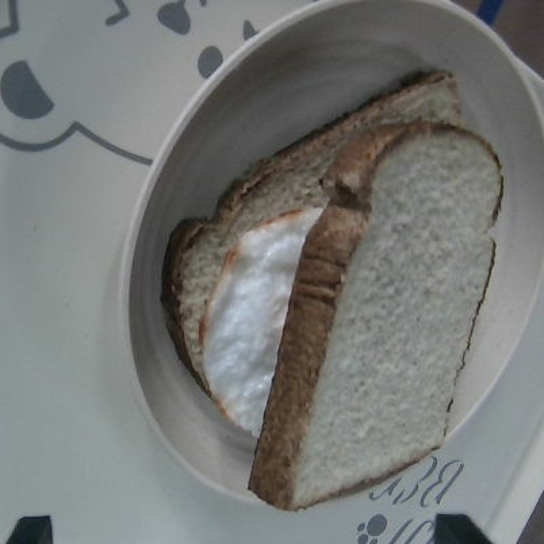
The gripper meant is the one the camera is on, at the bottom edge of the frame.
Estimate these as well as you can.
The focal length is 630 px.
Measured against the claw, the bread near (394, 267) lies right.
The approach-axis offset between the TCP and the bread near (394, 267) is 55 millimetres.
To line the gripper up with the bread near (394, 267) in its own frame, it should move 55 millimetres right and 65 millimetres up.
